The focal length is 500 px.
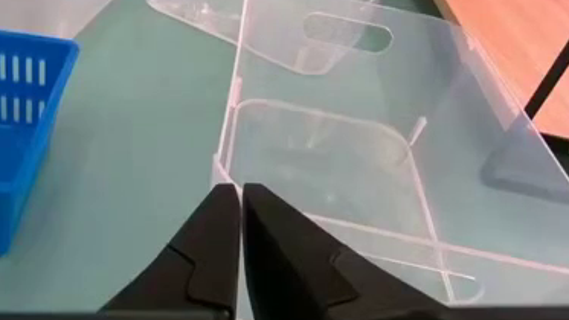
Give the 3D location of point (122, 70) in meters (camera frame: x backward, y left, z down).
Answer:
(-0.369, 0.125, -0.069)

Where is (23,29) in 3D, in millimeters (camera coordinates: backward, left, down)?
(-325, 184, -92)

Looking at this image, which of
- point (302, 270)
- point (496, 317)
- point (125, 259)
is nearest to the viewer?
point (496, 317)

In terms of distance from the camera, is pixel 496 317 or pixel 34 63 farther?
pixel 34 63

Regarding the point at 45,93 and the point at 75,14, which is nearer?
the point at 45,93

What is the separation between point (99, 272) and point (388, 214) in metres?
0.172

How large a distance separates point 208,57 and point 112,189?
0.173 metres

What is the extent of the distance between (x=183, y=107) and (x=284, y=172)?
0.300ft

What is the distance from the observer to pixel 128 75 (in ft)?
1.207

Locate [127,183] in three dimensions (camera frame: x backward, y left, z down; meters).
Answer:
(-0.288, 0.094, 0.014)

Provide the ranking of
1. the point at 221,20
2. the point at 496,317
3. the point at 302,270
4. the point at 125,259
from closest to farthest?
the point at 496,317 → the point at 302,270 → the point at 125,259 → the point at 221,20

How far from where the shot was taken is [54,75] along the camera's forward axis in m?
0.263

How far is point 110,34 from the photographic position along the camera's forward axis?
0.404m

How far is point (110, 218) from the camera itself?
266mm

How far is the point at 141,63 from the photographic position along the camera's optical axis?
1.255 ft

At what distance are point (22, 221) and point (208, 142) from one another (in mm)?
130

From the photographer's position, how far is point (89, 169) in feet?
0.937

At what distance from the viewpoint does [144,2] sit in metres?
0.461

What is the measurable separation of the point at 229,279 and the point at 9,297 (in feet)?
0.649

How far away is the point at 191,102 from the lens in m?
0.360

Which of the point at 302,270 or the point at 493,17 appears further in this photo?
the point at 493,17

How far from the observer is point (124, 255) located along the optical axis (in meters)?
0.253

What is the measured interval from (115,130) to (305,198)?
0.131 m
